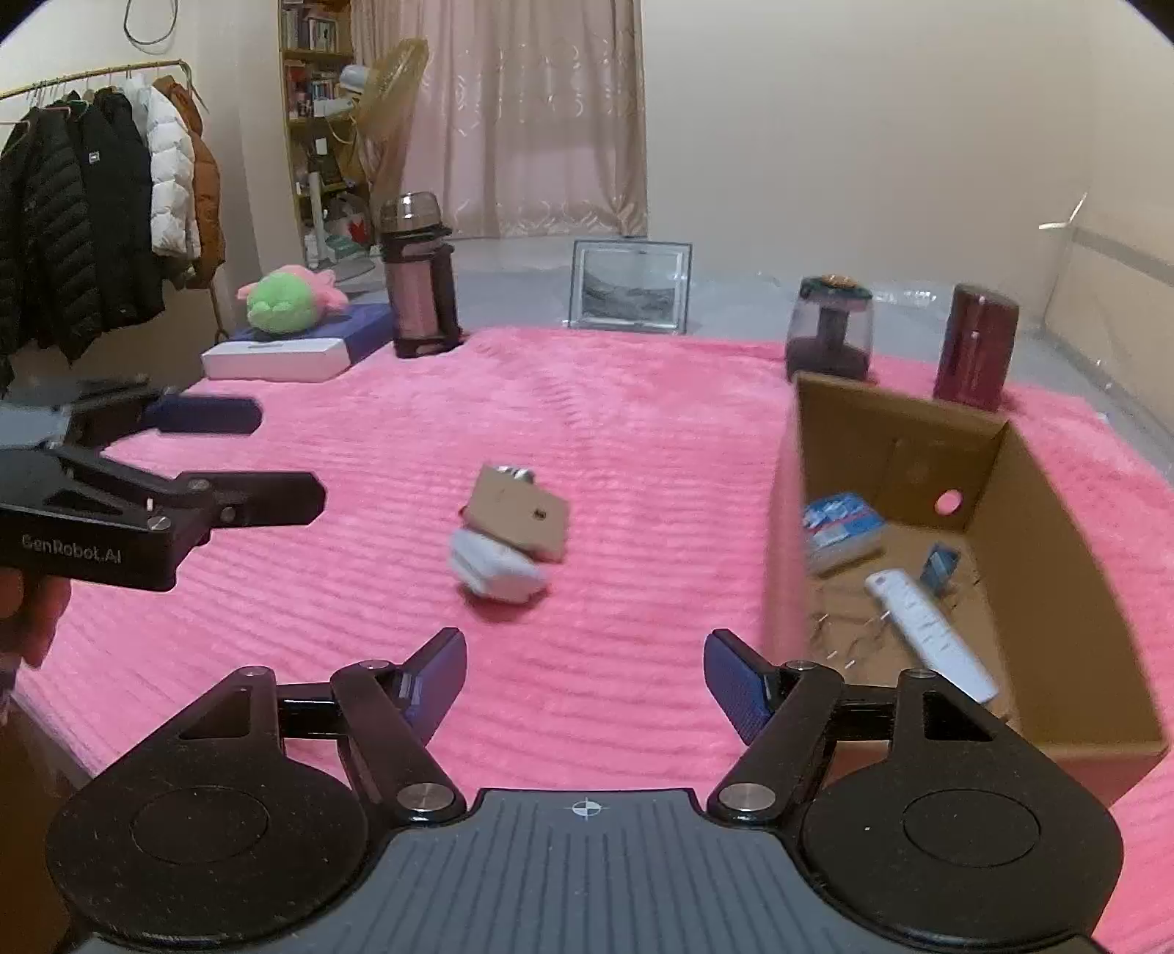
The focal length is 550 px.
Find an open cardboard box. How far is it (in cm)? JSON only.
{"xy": [1057, 573], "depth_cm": 27.2}
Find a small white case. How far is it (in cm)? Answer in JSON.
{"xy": [500, 569], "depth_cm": 38.0}
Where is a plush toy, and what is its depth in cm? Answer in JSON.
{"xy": [287, 298], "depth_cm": 83.6}
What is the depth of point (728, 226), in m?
1.286
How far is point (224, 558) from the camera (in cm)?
46.7
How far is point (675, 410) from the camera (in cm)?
65.2
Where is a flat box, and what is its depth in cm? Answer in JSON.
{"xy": [294, 353], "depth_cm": 81.8}
